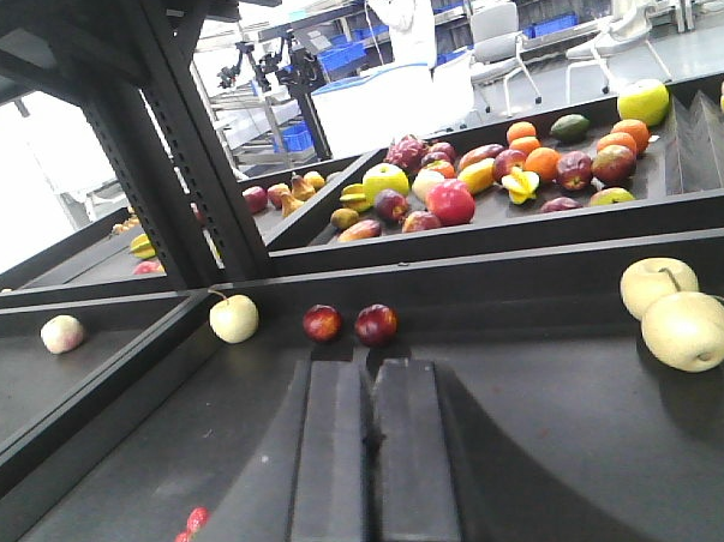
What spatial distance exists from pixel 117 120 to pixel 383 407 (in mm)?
1102

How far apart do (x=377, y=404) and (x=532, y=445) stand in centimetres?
55.3

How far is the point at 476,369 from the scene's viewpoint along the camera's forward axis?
74.9 centimetres

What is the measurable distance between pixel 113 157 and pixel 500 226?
699mm

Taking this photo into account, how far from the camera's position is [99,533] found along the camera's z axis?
70.0cm

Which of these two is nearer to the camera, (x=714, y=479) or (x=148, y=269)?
(x=714, y=479)

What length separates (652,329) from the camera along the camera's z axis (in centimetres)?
62.1

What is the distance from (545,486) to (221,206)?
1.05m

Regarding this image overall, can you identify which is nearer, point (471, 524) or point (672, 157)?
point (471, 524)

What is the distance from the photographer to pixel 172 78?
997 mm

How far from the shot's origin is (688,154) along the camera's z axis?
3.424 feet

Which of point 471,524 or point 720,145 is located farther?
point 720,145

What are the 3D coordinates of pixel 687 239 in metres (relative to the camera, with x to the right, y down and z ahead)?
(0.399, -0.039, 0.730)

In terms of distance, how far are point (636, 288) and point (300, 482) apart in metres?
0.68

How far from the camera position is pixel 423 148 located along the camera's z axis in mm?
1590

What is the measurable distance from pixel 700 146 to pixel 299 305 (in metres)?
0.78

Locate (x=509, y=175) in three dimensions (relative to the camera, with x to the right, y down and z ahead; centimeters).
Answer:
(29.9, -19.4, 119.7)

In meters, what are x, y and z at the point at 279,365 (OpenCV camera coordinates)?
(-0.128, 0.145, 0.925)

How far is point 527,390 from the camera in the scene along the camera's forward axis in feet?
2.24

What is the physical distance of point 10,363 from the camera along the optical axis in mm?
1325

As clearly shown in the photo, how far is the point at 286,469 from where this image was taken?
87 mm

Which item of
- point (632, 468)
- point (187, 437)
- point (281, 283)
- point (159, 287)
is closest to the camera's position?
point (632, 468)

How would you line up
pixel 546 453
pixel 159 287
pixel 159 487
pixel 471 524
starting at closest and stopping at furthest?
pixel 471 524 → pixel 546 453 → pixel 159 487 → pixel 159 287
